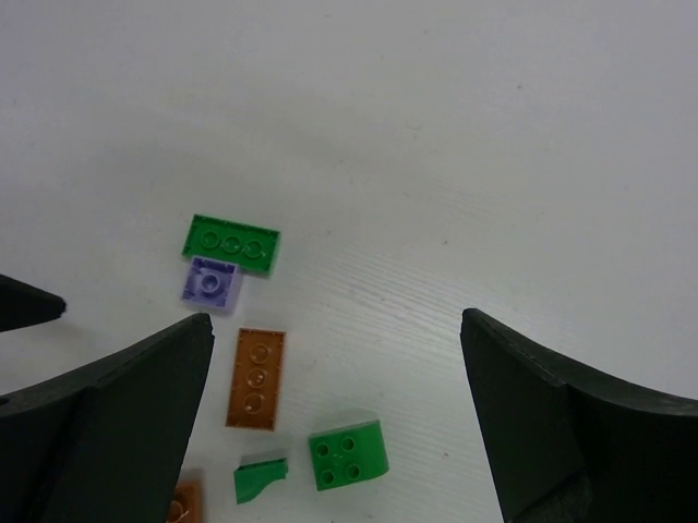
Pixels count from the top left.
To push the greyish-purple lego near (214,280) away from the green lego near (347,454), which side of the greyish-purple lego near (214,280) does my hand go on, left or right, from the camera's view? -> right
Tap the greyish-purple lego near (214,280) on its left side, camera view. Does the greyish-purple lego near (214,280) end up closer or farther, relative to the green lego near (347,454)? -> closer
